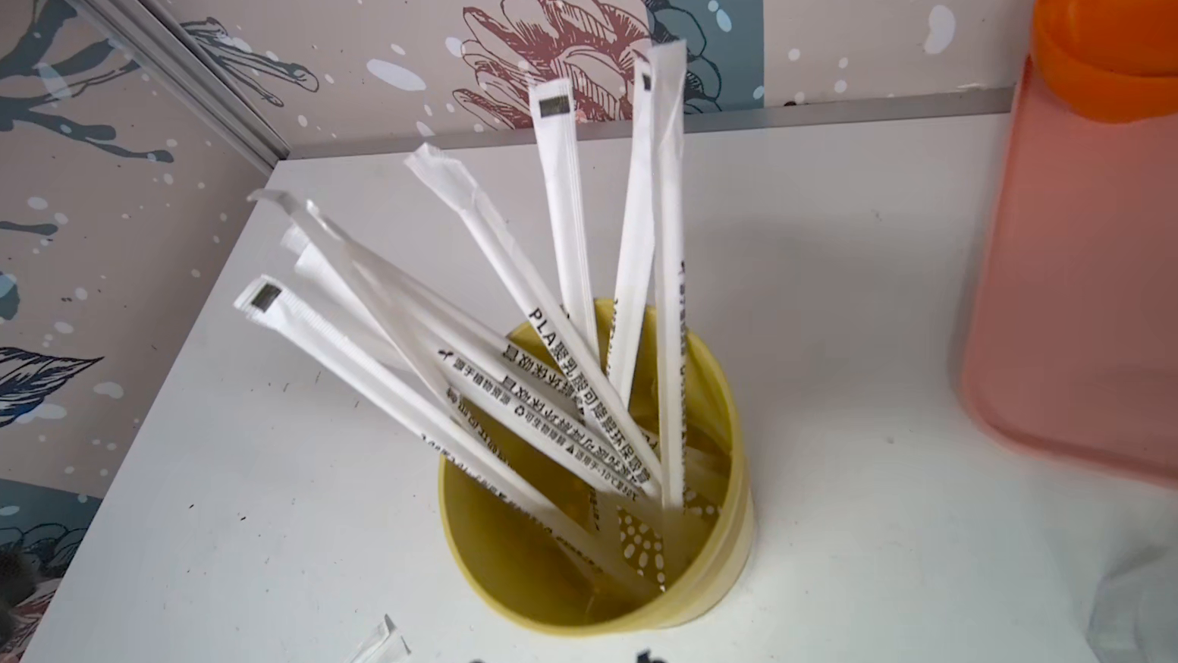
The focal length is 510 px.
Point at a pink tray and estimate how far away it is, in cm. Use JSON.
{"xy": [1127, 265], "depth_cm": 27.1}
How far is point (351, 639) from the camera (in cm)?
37.2
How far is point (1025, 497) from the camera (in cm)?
25.5
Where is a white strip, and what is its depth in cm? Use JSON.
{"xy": [636, 237], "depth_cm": 17.1}
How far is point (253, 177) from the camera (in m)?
0.700
